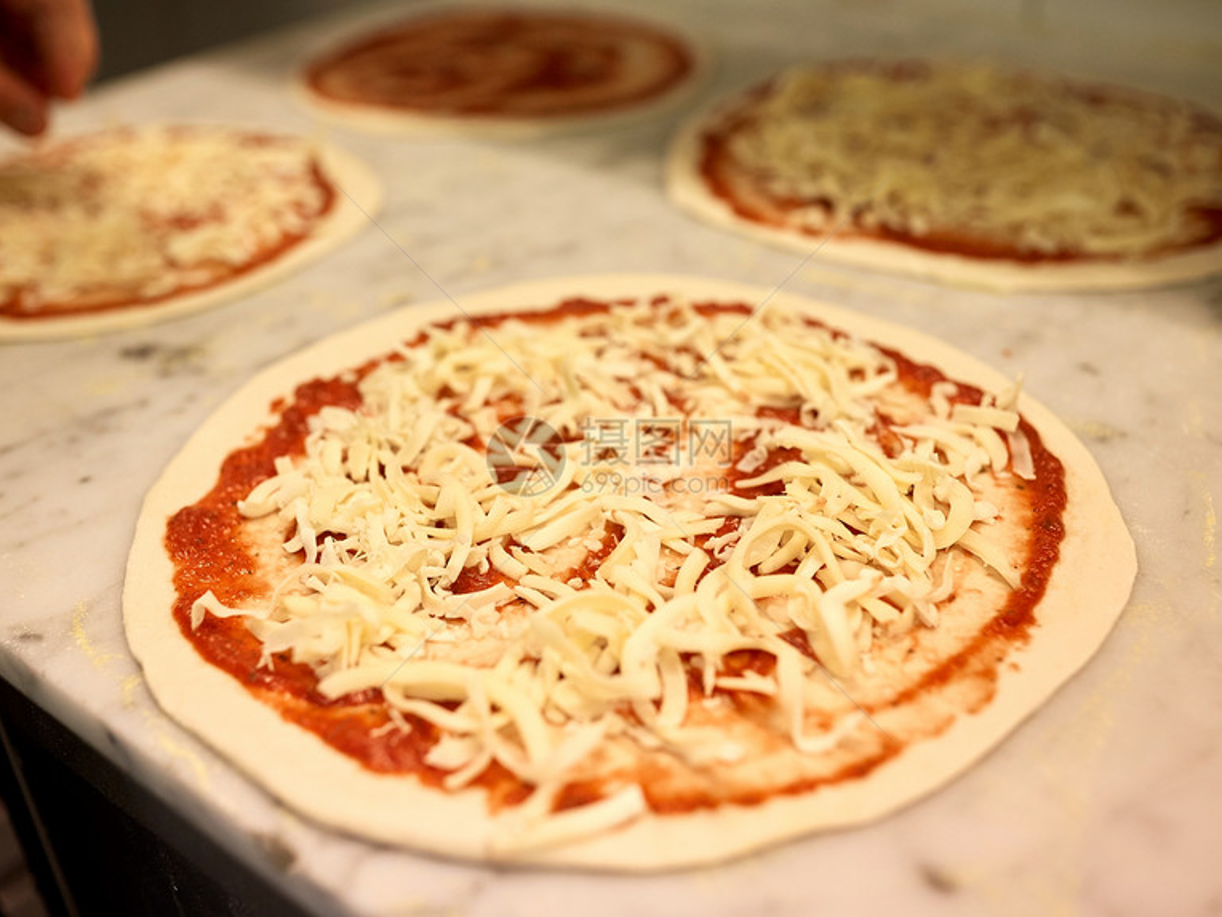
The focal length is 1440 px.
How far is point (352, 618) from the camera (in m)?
0.42
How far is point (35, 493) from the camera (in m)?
0.51
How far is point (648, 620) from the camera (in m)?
0.41
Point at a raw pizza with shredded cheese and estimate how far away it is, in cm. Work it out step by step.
Position in the image: (621, 572)
Endpoints: (125, 596), (1133, 548)
Apparent size = sqrt((1133 - 125)^2 + (596 - 548)^2) = 1009 px
True size: about 31.0 cm
Distance = focal length * true size / apparent size = 1440 * 31.0 / 1009 = 44.2 cm
